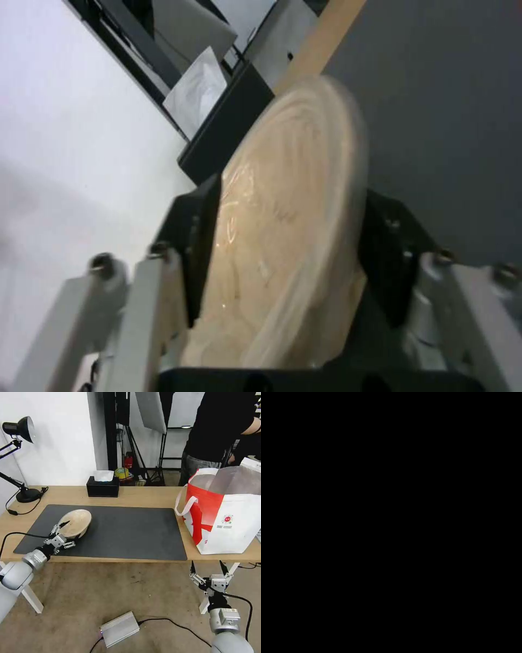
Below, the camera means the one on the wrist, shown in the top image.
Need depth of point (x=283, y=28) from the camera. approx. 283.1 centimetres
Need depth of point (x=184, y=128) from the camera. approx. 50.7 centimetres
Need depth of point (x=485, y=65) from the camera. approx. 16.6 centimetres
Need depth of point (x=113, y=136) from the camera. approx. 56.7 centimetres
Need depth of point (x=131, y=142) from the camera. approx. 58.0 centimetres
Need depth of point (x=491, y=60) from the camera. approx. 16.5 centimetres
